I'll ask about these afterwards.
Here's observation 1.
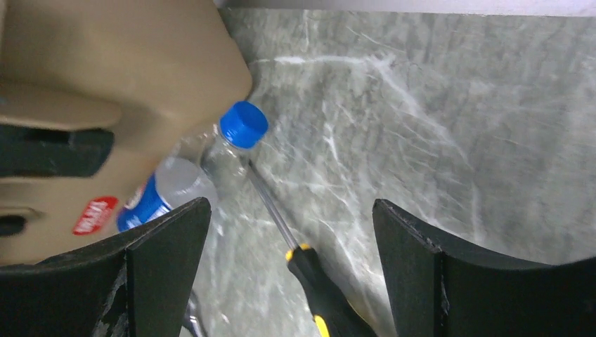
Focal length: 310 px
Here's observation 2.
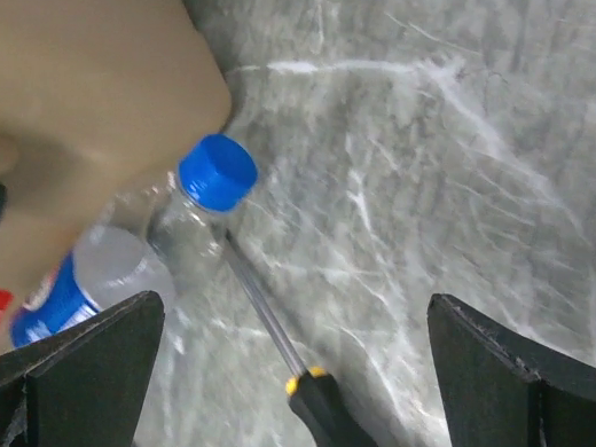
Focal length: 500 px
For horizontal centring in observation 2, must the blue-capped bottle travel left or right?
right
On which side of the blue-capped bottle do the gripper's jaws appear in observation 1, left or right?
right
